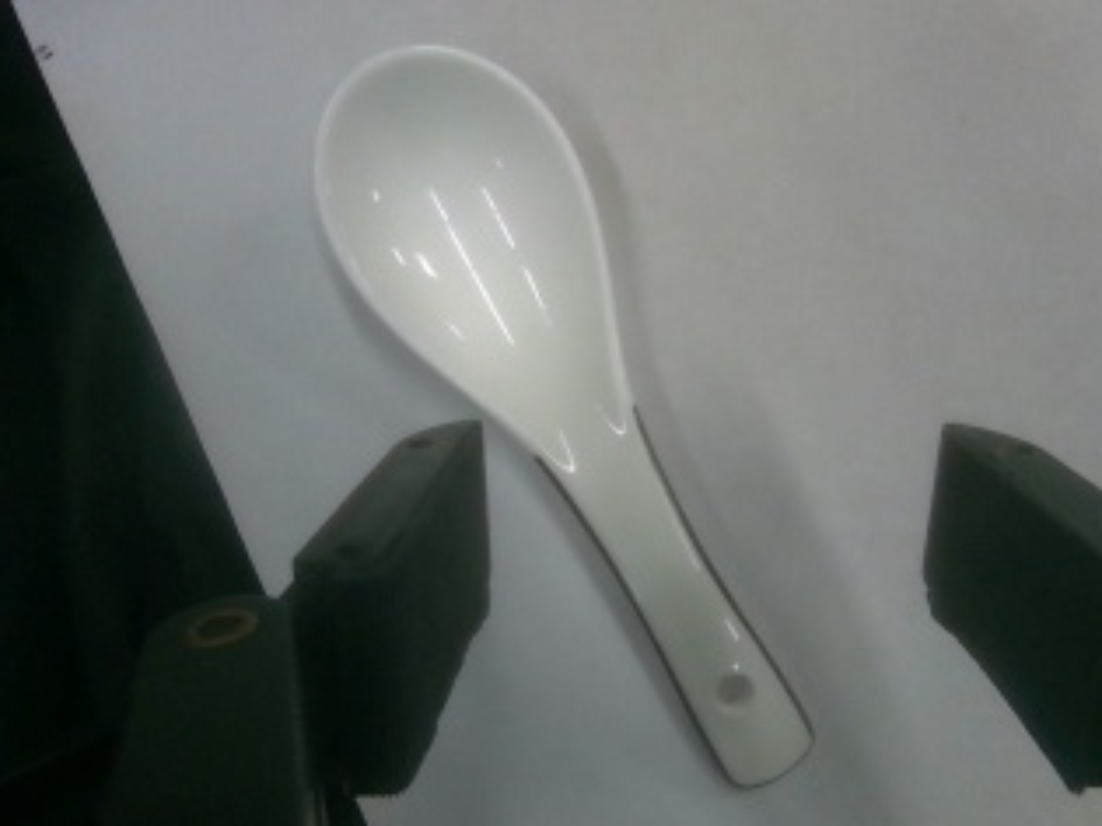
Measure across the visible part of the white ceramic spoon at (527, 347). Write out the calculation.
Real size ≈ 13.2 cm
Edge pixels: (382, 56), (746, 785)
Size in pixels = √((746 − 382)² + (785 − 56)²) = 815 px
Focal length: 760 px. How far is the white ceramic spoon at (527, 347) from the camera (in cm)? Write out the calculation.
Depth = focal length × real size / size in pixels = 760 × 13.2 / 815 = 12.3 cm
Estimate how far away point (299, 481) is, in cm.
13.5
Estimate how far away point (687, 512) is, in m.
0.137
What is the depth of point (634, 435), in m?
0.126
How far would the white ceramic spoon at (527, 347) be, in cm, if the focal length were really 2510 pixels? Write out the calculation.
Depth = focal length × real size / size in pixels = 2510 × 13.2 / 815 = 40.7 cm
